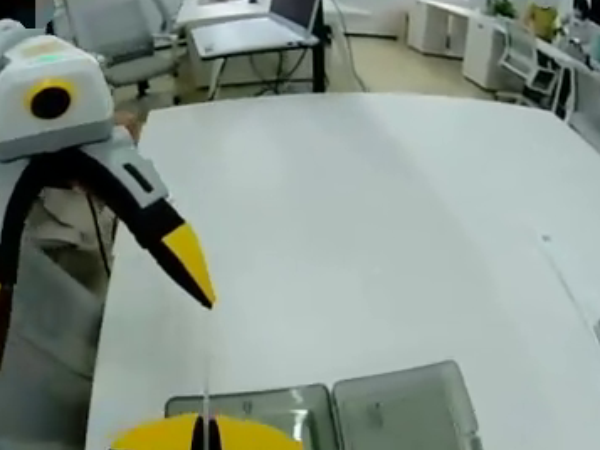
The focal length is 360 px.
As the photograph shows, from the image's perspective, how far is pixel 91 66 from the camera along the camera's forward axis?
0.152 m

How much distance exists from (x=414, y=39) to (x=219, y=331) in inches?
195.72

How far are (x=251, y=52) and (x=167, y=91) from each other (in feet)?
7.119

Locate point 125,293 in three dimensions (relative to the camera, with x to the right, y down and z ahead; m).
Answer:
(-0.182, 0.071, 0.337)

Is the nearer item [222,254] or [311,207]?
[222,254]

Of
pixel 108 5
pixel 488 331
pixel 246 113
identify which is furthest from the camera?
pixel 108 5

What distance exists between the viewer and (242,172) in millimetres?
510

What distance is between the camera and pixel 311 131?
61.4 centimetres

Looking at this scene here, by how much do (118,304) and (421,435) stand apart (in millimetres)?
312

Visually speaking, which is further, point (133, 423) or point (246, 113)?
point (246, 113)

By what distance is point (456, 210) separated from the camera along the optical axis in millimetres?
475

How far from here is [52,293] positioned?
0.884ft

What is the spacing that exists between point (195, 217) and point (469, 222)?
0.371 m

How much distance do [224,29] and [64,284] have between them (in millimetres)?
821

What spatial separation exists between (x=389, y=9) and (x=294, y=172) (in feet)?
16.261

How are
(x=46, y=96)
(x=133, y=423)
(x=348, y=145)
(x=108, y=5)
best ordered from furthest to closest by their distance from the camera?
(x=108, y=5)
(x=348, y=145)
(x=133, y=423)
(x=46, y=96)

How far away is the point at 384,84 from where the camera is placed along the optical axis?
3019 millimetres

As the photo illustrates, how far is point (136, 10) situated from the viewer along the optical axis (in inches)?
86.33

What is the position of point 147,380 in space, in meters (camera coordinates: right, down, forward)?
(-0.128, 0.136, 0.267)

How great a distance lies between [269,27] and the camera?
838 mm

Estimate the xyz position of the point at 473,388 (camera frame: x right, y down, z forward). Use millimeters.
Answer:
(173, 143, 282)

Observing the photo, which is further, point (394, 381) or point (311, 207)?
point (311, 207)

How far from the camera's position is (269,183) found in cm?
49.2
